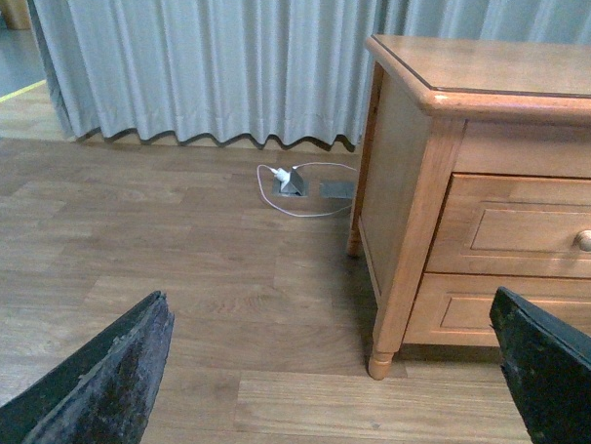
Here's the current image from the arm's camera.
**Question:** Find the wooden floor and give the pixel.
**Answer:** (172, 281)

**Question:** Can you measure the spot at pixel (136, 116) to the spot at pixel (330, 182)? In feet, please.
**Answer:** approx. 2.6 ft

**Question:** Estimate the camera's range to the spot at pixel (115, 111). In feet, please.
**Answer:** approx. 4.9 ft

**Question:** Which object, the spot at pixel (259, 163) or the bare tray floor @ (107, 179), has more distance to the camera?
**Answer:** I don't see any bare tray floor in this image.

